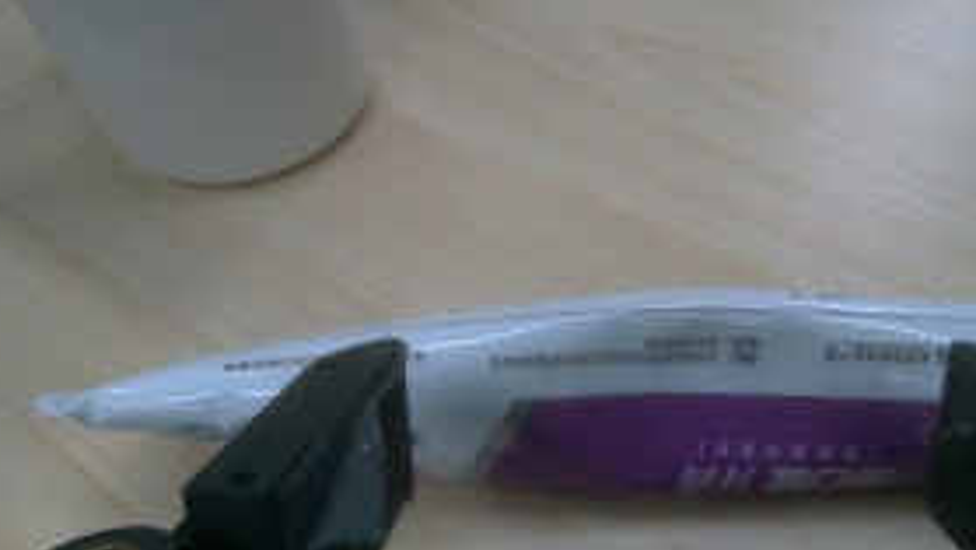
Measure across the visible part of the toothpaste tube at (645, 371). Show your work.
Actual span ≈ 3.5 cm
Opposite edges: (645, 296), (645, 492)
Span in pixels = 492 - 296 = 196 px
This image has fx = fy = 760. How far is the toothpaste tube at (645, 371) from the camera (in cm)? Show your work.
Depth = focal length * actual span / span in pixels = 760 * 3.5 / 196 = 13.6 cm
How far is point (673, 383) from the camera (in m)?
0.130
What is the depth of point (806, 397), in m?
0.130
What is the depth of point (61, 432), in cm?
15.7
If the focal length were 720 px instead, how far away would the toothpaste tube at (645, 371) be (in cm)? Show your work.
Depth = focal length * actual span / span in pixels = 720 * 3.5 / 196 = 12.9 cm
